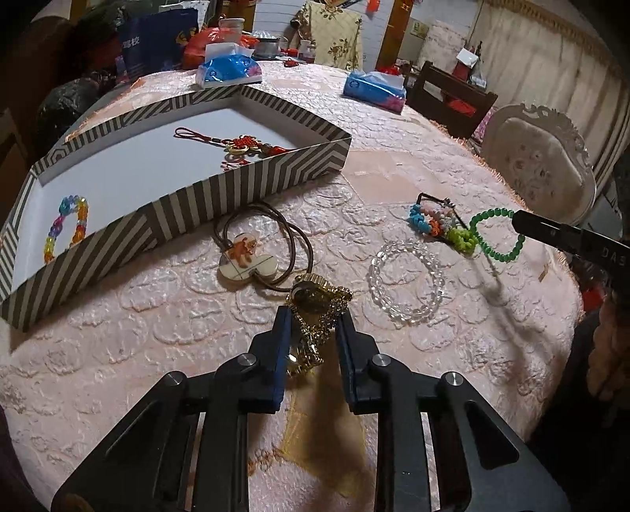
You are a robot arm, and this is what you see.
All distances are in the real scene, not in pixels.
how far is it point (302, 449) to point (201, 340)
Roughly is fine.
approx. 76 mm
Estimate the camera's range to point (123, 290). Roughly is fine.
approx. 118 mm
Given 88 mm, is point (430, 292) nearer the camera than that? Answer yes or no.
no
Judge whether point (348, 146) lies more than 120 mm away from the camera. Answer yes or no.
yes
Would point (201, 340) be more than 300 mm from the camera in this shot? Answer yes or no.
no
